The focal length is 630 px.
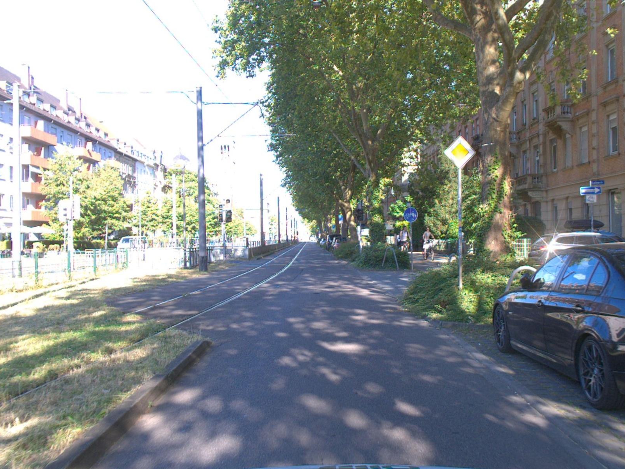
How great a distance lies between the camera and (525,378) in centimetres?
694

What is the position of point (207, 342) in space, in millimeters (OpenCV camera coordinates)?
(-1549, 1527, 9412)

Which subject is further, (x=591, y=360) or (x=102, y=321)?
(x=102, y=321)

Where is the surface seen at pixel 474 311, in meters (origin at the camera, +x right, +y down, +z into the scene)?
(2.78, 1.26, 10.71)

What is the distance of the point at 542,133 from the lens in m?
41.0

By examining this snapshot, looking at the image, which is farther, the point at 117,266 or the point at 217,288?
the point at 117,266

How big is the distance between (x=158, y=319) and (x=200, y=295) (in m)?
5.64

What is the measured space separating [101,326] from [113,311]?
2.71 metres

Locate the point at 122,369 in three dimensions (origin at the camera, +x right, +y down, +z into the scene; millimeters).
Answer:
(-2232, 1510, 7510)

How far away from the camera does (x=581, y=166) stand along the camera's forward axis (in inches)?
1397

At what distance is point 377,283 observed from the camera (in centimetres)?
2202

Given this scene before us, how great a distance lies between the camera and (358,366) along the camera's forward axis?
25.2 ft

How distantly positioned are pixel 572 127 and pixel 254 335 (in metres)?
32.0

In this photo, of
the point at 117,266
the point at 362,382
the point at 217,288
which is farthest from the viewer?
the point at 117,266

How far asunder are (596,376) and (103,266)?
2287 cm

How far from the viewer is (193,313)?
1337cm

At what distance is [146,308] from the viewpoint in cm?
1471

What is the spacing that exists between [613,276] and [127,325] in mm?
8427

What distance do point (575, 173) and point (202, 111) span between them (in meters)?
22.1

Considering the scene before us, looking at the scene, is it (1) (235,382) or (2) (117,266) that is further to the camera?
(2) (117,266)

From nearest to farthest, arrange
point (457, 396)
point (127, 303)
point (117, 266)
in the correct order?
point (457, 396)
point (127, 303)
point (117, 266)

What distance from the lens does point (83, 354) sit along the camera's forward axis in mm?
8607

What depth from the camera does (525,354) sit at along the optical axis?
7515 mm
